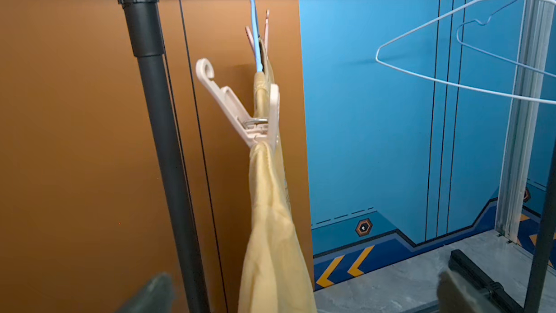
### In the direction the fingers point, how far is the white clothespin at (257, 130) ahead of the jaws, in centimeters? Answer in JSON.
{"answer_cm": 9.5}

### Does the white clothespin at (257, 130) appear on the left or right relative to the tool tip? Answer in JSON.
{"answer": "left"}

